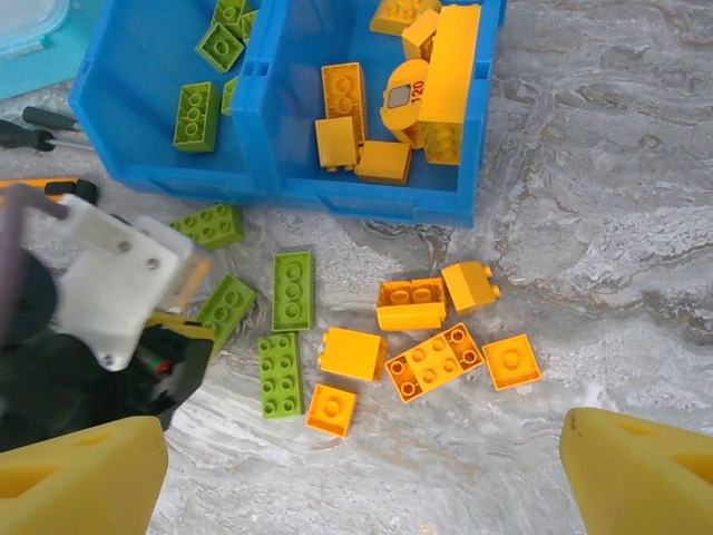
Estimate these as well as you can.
Going from the blue bin at (139, 60) to the green brick at (279, 353), what are the camera-frame left/right, up/down and forward/back distances? I need it in m. -> 0.124 metres right, then 0.245 metres down, then 0.023 metres back.
So the gripper opens to 0.07 metres. Is the green brick at (279, 353) narrow enough for it? -> Yes.
